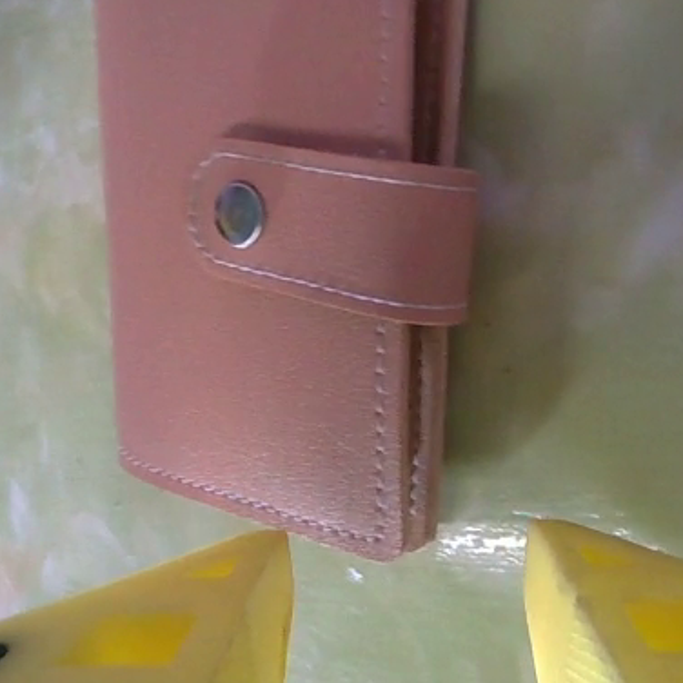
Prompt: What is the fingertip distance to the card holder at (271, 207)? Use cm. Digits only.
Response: 5.2

